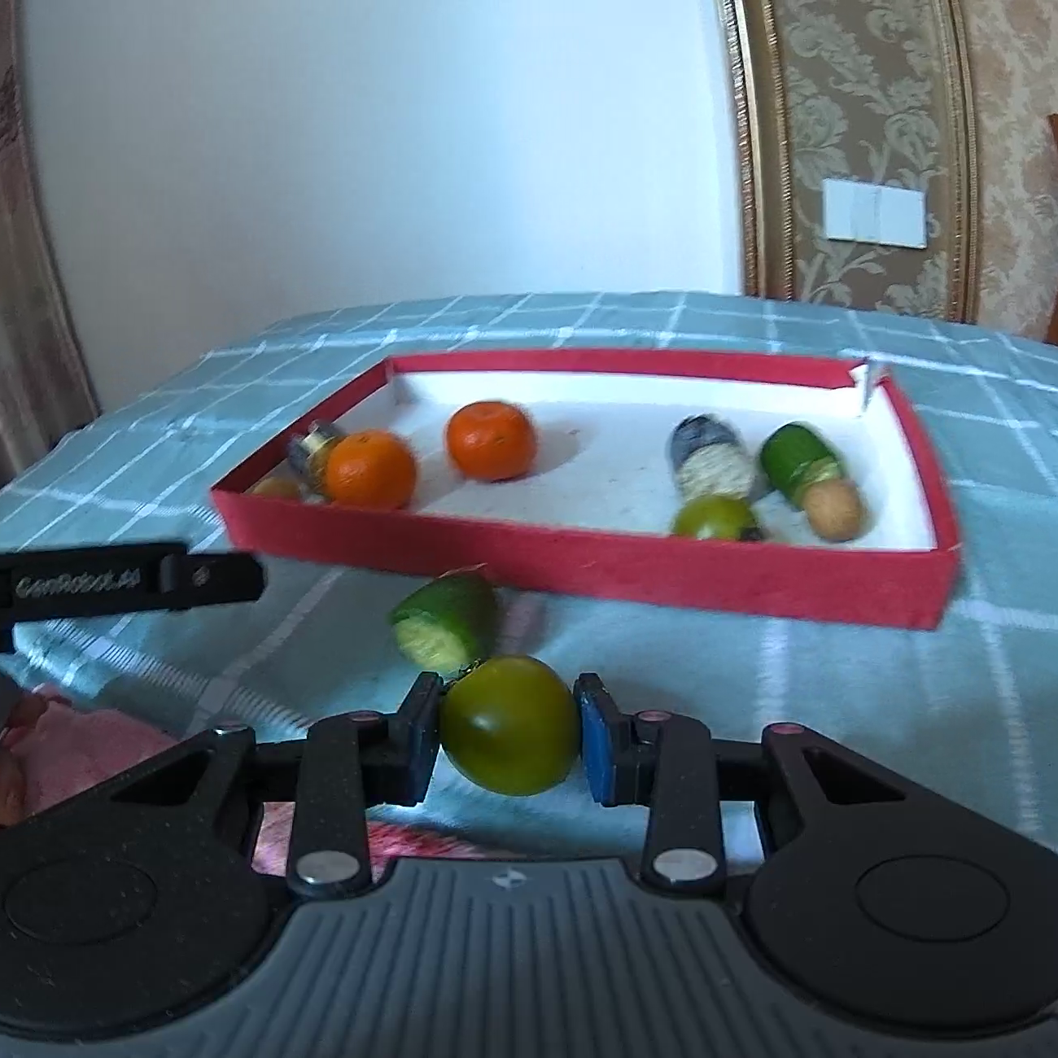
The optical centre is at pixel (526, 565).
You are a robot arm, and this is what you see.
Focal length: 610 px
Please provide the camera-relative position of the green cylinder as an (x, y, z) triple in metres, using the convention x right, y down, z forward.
[0.121, -0.036, 0.234]

